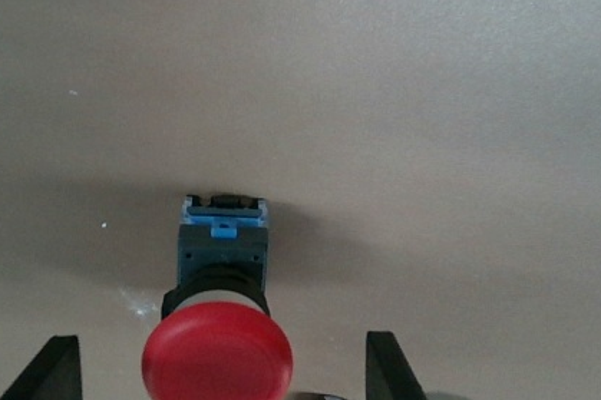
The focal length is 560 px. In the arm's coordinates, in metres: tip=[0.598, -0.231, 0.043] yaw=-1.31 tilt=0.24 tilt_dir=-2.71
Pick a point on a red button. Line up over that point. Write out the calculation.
Red button: pixel (218, 370)
Going straight down, the gripper lands at: (224, 352)
Gap right in the picture ≈ -0.001 m
Gap up in the picture ≈ 0.014 m (measured parallel to the ground, though from here the point appears below the landing spot)
Picture right, in the arm's axes = (cos(yaw), sin(yaw)) = (cos(-1.31), sin(-1.31)) = (0.258, -0.966)
Picture up, in the arm's axes = (-sin(yaw), cos(yaw)) = (0.966, 0.258)
Move = gap right × picture right + gap up × picture up = -0.001 × (0.258, -0.966) + 0.014 × (0.966, 0.258) = (0.013, 0.005) m
Goal = tip + move = (0.598, -0.231) + (0.013, 0.005) = (0.611, -0.226) m
Distance to move = √(0.013² + 0.005²) = 0.014 m
Lined up before the move (within 0.02 m)? 0.014 < 0.02, so yes
